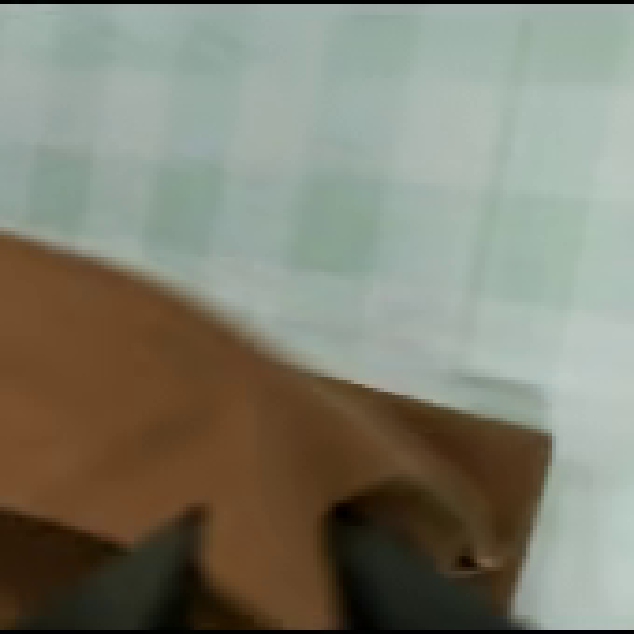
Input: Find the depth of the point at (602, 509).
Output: Approx. 298 millimeters
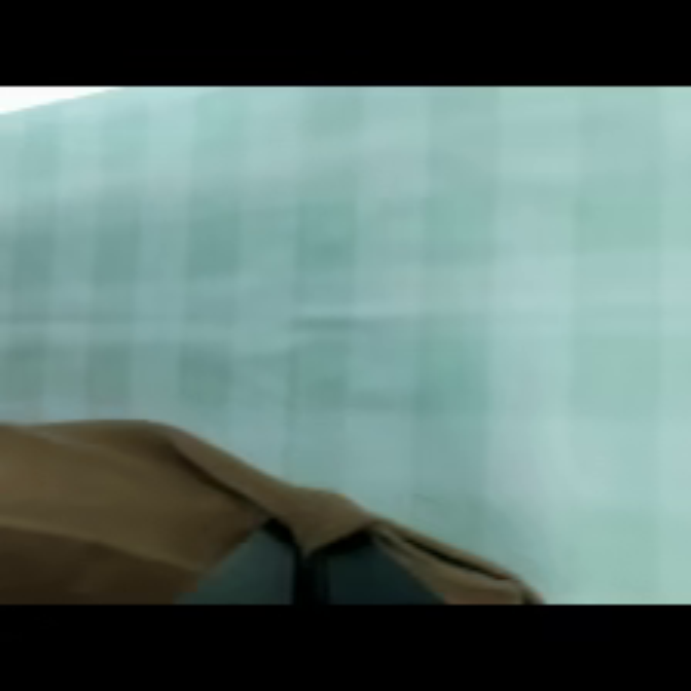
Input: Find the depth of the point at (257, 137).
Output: Approx. 436 millimeters
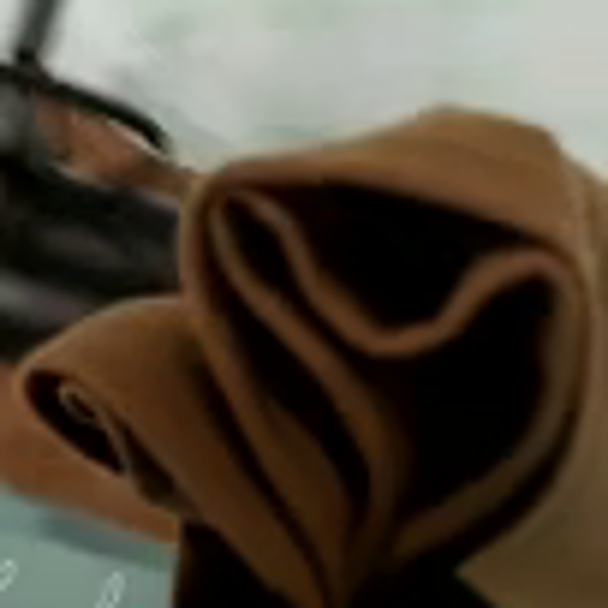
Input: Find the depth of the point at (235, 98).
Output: Approx. 549 millimeters
